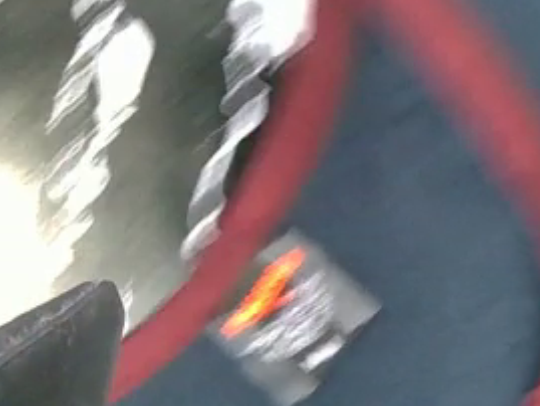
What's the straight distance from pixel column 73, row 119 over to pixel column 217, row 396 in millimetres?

Looks like 107 millimeters.

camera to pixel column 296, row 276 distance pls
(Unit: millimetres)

It's roughly 264 millimeters from the lens.

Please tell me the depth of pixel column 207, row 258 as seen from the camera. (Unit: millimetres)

Approximately 271 millimeters.

